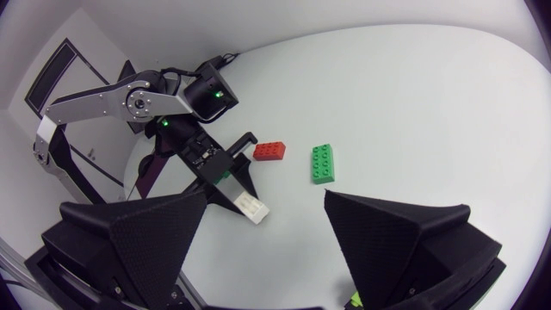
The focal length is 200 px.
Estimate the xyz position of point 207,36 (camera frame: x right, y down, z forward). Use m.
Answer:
(-0.359, -0.648, 1.003)

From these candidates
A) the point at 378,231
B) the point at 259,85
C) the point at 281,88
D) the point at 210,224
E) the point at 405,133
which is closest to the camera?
the point at 378,231

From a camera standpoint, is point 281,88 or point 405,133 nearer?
point 405,133

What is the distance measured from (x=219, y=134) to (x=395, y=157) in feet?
1.545

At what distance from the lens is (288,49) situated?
27.25 inches

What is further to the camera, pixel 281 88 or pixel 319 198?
pixel 281 88

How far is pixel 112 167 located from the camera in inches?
79.05

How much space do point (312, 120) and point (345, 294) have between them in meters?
0.329

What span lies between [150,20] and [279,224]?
1593 mm

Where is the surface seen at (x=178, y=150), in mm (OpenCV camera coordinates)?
(-124, 7, 252)

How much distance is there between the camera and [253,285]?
253 millimetres

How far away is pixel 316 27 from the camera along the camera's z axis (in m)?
0.650

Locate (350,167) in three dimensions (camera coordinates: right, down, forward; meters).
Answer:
(0.131, 0.035, 0.292)

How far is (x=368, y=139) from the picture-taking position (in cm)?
30.2

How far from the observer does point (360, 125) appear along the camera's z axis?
32.6 cm

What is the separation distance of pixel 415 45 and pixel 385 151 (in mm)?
340

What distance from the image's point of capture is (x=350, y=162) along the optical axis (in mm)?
297

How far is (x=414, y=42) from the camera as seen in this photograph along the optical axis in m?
0.353

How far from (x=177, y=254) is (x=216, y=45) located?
3.935 feet

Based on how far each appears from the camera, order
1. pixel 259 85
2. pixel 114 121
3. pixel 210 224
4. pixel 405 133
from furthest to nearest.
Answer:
pixel 114 121 → pixel 259 85 → pixel 210 224 → pixel 405 133

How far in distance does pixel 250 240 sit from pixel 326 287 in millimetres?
155

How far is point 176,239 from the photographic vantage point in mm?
70
